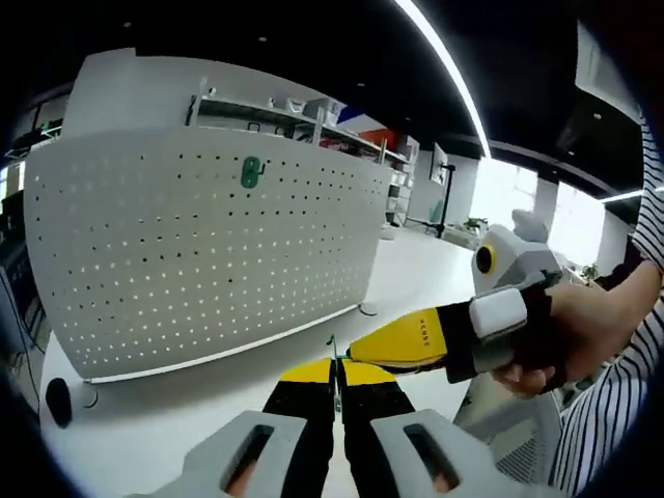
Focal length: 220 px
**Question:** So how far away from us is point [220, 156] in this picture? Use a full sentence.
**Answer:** Measured from the camera, point [220, 156] is 23.6 cm away.

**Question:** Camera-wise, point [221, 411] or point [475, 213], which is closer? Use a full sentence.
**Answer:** In this photo, of point [221, 411] and point [475, 213], the one closer to the camera is point [221, 411].

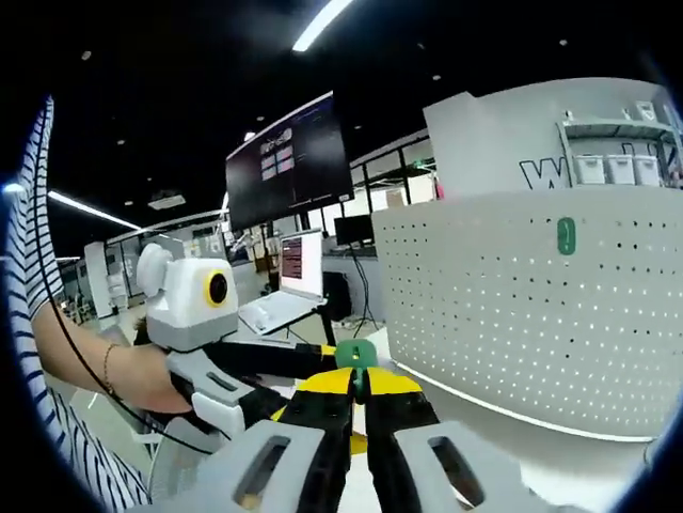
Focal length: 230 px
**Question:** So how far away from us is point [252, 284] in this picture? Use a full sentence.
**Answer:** Measured from the camera, point [252, 284] is 403.7 cm away.

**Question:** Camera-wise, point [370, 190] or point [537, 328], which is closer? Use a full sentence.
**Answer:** In this photo, of point [370, 190] and point [537, 328], the one closer to the camera is point [537, 328].

